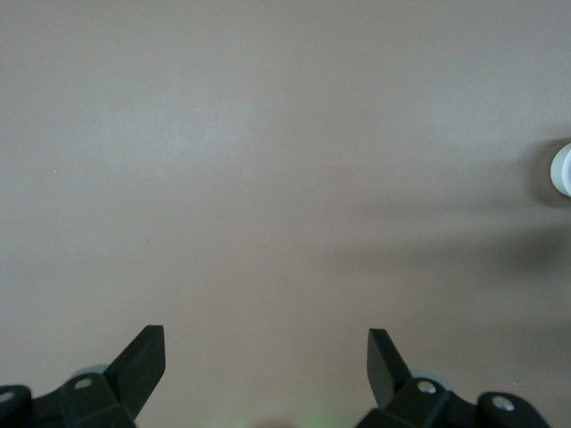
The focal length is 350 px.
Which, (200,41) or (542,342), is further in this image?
(542,342)

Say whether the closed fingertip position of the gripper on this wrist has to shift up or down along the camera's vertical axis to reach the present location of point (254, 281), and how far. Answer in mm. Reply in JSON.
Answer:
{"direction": "down", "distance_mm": 56}

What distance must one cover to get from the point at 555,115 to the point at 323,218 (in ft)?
1.45

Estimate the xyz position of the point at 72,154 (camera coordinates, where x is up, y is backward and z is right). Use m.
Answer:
(0.114, -0.618, -0.389)

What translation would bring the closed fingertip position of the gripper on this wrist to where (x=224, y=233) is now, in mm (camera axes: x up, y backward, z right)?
(34, -470, -107)

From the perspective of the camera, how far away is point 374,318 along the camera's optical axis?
2.141ft

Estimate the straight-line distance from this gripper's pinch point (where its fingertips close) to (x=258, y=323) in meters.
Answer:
0.52

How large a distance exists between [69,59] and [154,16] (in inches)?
6.61

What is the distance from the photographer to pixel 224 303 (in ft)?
2.14

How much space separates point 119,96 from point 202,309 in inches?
16.30

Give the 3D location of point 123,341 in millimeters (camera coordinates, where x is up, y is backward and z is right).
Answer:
(-240, -667, -320)

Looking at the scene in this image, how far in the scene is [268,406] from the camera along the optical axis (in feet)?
2.24

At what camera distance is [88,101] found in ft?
1.98

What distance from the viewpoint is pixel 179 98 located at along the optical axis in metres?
0.60

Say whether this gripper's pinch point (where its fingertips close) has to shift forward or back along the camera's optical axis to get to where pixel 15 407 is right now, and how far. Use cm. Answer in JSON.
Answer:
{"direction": "back", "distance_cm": 7.0}

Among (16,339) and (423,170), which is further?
(16,339)

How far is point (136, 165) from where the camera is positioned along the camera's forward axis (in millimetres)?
620

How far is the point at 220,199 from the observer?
24.64 inches

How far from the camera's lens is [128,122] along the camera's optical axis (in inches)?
23.98

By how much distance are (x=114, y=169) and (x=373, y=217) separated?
475mm

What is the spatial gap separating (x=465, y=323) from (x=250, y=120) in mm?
548

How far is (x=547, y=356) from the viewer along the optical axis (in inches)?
25.84

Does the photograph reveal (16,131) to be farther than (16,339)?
No

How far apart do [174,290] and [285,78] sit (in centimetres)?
43.7

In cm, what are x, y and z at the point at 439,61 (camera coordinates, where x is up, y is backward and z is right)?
(26.9, -58.8, 25.9)
